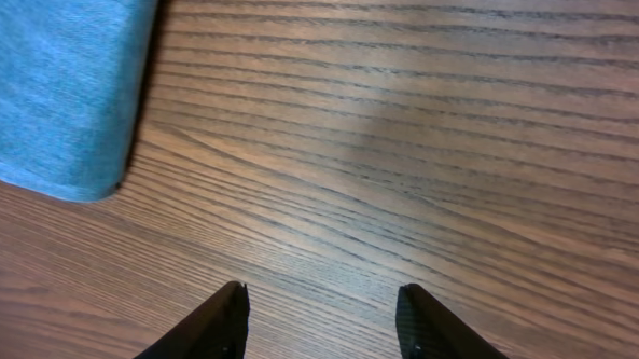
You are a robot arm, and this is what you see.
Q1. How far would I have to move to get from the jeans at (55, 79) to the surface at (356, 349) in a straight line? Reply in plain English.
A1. About 23.6 centimetres.

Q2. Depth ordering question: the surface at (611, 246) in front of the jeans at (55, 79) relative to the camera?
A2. yes

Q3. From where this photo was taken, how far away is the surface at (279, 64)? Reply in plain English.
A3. The depth is 16.9 centimetres.

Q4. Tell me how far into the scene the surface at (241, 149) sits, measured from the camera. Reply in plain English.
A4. The camera is 19.0 centimetres from the surface at (241, 149).

